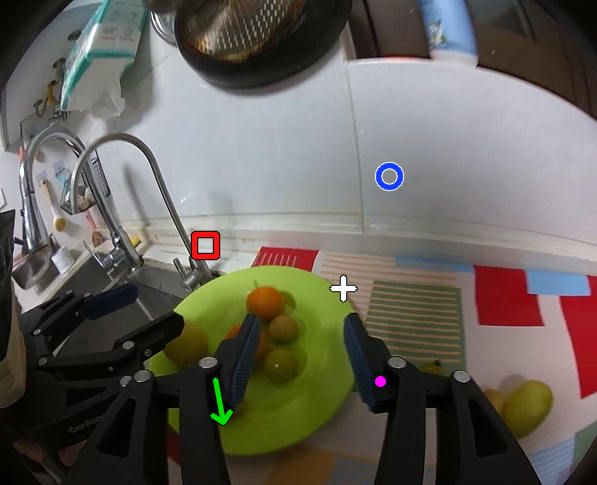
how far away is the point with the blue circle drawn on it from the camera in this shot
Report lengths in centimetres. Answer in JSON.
{"result_cm": 23.4}

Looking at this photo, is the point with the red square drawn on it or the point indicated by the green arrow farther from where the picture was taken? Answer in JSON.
{"result": "point with the red square drawn on it"}

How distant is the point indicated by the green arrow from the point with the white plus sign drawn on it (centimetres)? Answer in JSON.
{"result_cm": 18.6}

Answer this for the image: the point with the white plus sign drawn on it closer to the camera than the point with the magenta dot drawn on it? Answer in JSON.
{"result": false}

